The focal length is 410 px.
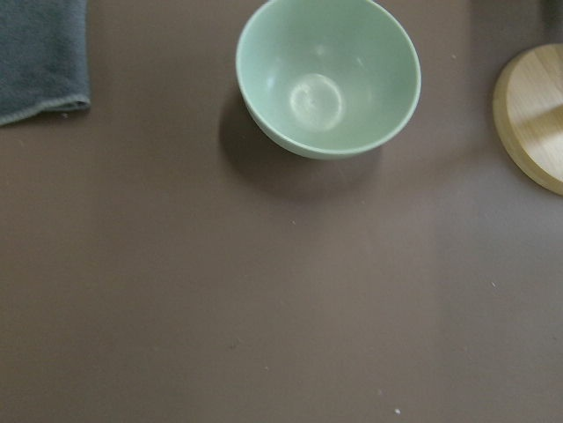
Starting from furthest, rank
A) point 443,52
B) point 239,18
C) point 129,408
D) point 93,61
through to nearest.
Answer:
point 443,52, point 239,18, point 93,61, point 129,408

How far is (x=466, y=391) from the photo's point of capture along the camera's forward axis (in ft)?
1.061

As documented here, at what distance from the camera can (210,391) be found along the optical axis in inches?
11.70

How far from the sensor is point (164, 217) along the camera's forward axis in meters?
0.305

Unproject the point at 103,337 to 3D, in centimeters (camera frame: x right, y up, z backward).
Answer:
(-12.8, -9.0, -29.0)

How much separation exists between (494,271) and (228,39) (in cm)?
29.0

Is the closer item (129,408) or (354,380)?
(129,408)

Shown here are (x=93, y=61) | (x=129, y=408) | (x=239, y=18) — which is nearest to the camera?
(x=129, y=408)

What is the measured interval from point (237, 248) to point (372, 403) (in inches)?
6.20

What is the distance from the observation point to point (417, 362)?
12.60 inches

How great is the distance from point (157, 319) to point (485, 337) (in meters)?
0.259

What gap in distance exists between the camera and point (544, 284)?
344mm

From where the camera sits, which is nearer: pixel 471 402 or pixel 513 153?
pixel 471 402

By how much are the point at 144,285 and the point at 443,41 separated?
32.0 centimetres

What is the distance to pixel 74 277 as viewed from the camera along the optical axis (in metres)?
0.291

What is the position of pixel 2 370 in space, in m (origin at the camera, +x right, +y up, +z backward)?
(-0.193, -0.110, -0.278)

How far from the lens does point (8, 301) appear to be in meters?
0.283

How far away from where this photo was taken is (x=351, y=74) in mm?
330

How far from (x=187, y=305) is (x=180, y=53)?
0.639ft

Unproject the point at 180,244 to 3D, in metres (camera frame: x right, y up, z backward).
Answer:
(-0.076, -0.026, -0.305)

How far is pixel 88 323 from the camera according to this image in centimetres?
29.0

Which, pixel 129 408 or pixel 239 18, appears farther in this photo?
pixel 239 18

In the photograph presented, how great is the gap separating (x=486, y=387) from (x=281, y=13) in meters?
0.332
